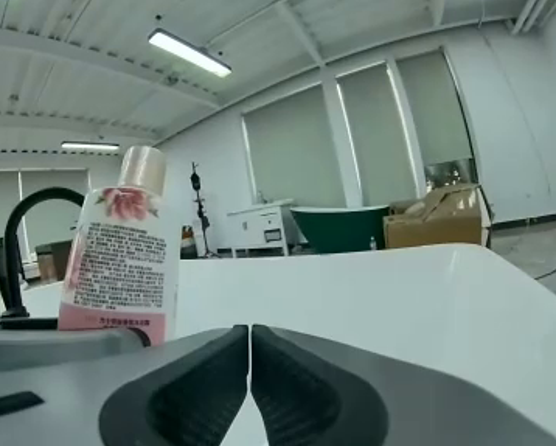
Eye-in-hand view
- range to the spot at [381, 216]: 271 centimetres
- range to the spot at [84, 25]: 140 centimetres
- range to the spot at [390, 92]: 297 centimetres
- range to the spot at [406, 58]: 274 centimetres
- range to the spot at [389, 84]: 296 centimetres
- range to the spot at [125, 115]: 348 centimetres
